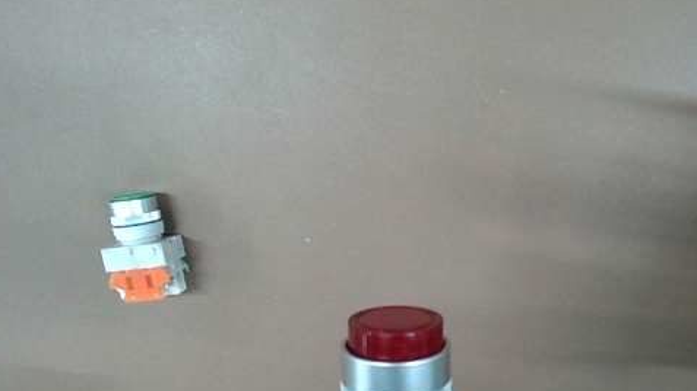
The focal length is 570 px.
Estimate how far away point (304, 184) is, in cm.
34.9
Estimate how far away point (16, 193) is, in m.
0.349
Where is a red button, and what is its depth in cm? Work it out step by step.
Pixel: (386, 334)
Opposite edges: (349, 334), (443, 334)
Apparent size = 443 - 349 = 94 px
Physical size ≈ 2.2 cm
Depth = focal length * physical size / apparent size = 570 * 2.2 / 94 = 13.3 cm
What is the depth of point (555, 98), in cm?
33.7
